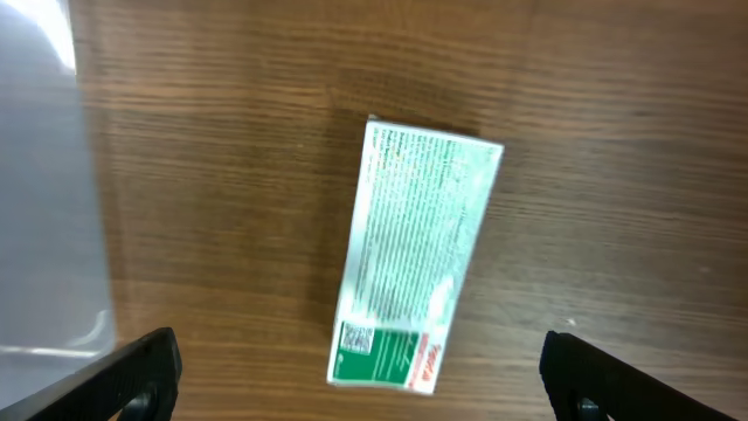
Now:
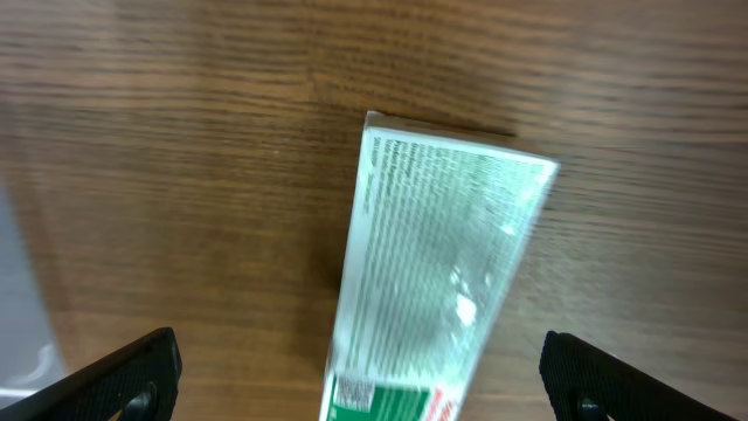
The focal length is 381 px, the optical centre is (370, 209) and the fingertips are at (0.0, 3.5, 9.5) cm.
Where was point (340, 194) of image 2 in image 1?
[348, 179]
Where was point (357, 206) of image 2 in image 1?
[361, 179]
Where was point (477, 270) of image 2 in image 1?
[451, 230]
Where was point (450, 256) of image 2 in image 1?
[430, 217]
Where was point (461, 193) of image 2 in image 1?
[436, 168]
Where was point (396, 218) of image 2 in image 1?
[390, 186]
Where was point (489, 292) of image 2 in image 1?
[461, 249]
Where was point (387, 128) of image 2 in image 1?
[383, 122]
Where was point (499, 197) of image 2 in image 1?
[464, 171]
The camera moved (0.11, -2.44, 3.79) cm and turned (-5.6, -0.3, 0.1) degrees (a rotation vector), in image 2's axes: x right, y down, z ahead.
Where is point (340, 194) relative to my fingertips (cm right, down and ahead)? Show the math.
Same point in image 1: (348, 179)
Lens distortion: small
Without the rotation = (348, 179) rotated by (5.6, 0.3, -0.1) degrees = (350, 141)
Shift in y = 141 − 194 = -53 px
Pixels from centre = 141 − 209 = -68 px
Depth = (focal length × move down − pixels from centre × move ahead) ÷ shift = (381 × (-2.44) − (-68) × 3.79) ÷ (-53) = (-929.64 − (-257.72)) ÷ (-53) = -671.92 ÷ (-53) = 12.7 cm
Right of the camera = (x − centre x) × depth ÷ focal length = (340 − 370) × 12.7 ÷ 381 = -1.0 cm
Down from the camera = (y − centre y) × depth ÷ focal length = (194 − 209) × 12.7 ÷ 381 = -0.5 cm
From the fingertips = (right, down, depth) − fingertips = (-1.0, -0.5, 12.7) − (0.0, 3.5, 9.5) = (-1.0, -4.0, 3.2) cm
Between the fingers? no
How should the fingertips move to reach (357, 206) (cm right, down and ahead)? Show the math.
Same point in image 1: (361, 179)
Lens distortion: small
Without the rotation = (361, 179) rotated by (5.6, 0.3, -0.1) degrees = (363, 141)
Shift in y = 141 − 206 = -65 px
Pixels from centre = 141 − 209 = -68 px
Depth = (focal length × move down − pixels from centre × move ahead) ÷ shift = (381 × (-2.44) − (-68) × 3.79) ÷ (-65) = (-929.64 − (-257.72)) ÷ (-65) = -671.92 ÷ (-65) = 10.3 cm
Right of the camera = (x − centre x) × depth ÷ focal length = (357 − 370) × 10.3 ÷ 381 = -0.4 cm
Down from the camera = (y − centre y) × depth ÷ focal length = (206 − 209) × 10.3 ÷ 381 = -0.1 cm
From the fingertips = (right, down, depth) − fingertips = (-0.4, -0.1, 10.3) − (0.0, 3.5, 9.5) = (-0.4, -3.6, 0.8) cm
Between the fingers? no
